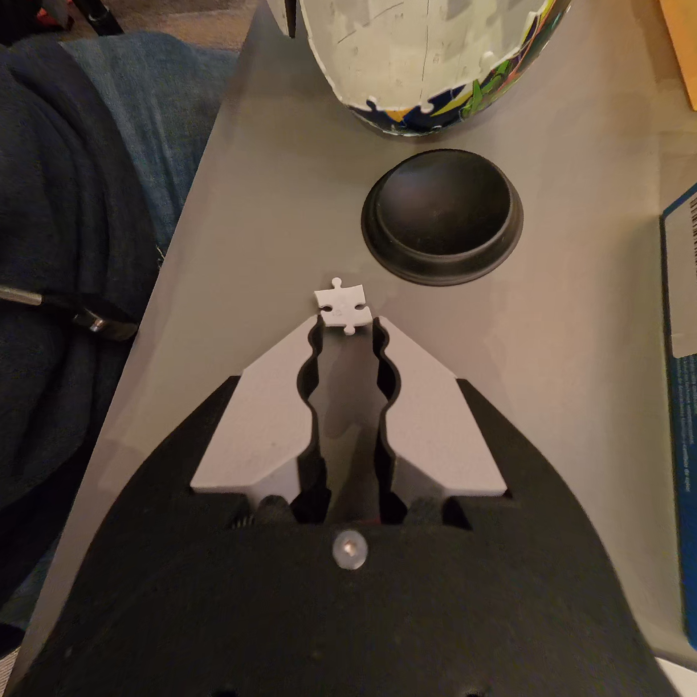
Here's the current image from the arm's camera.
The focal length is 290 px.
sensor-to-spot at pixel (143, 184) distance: 219 millimetres
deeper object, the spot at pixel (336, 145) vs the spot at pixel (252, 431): The spot at pixel (336, 145)
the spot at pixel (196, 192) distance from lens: 204 millimetres
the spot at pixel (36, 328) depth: 141 millimetres
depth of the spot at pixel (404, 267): 163 millimetres
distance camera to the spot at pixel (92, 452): 166 millimetres
